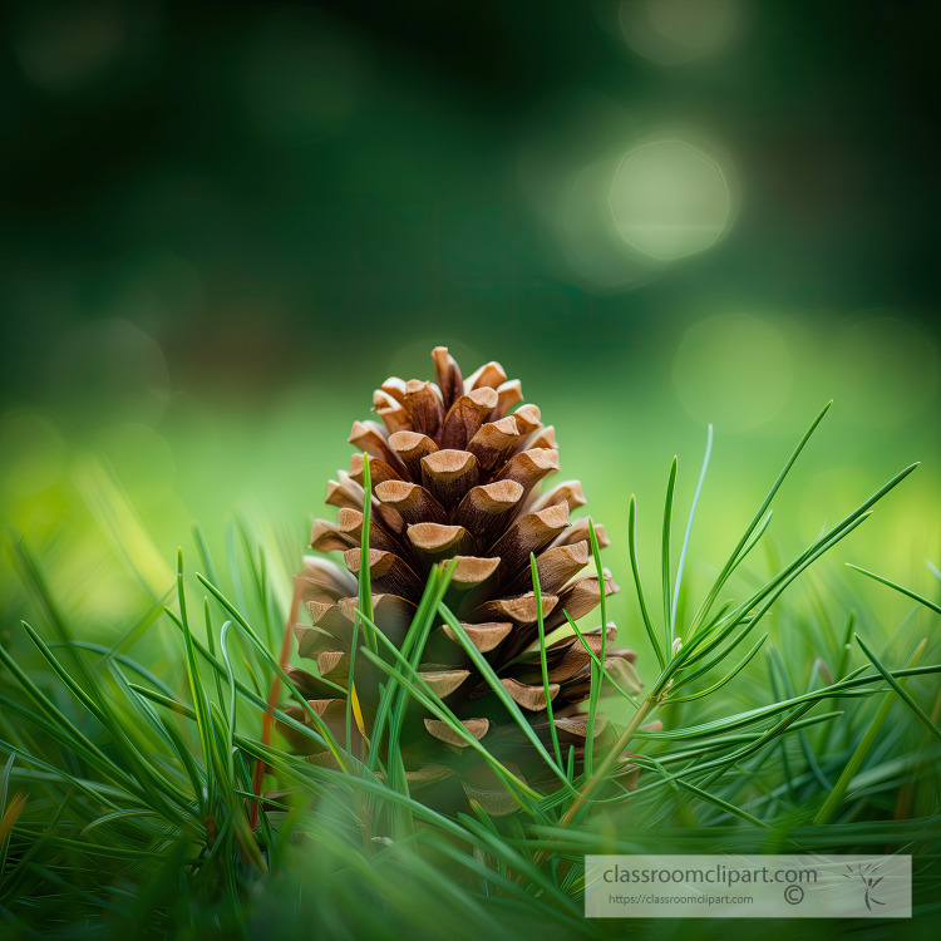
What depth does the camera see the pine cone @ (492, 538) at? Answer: 17.5 cm
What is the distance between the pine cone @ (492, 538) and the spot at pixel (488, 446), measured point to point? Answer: 1.5 cm
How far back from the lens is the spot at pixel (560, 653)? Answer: 17.3 cm
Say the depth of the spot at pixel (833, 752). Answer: 18.4 cm
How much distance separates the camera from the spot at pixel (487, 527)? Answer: 17.3 cm
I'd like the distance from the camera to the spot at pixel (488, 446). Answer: 17.4 cm
